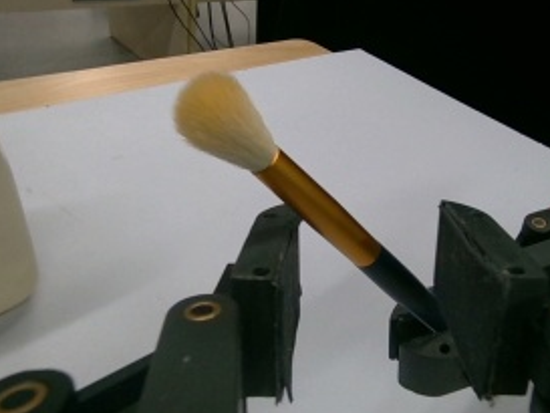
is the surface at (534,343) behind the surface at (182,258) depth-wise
no
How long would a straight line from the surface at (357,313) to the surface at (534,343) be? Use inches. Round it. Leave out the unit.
7
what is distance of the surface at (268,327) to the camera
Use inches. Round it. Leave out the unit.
3
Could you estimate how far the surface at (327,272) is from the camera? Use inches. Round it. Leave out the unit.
11
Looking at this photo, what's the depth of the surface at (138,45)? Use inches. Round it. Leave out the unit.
74
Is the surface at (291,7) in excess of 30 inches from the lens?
yes
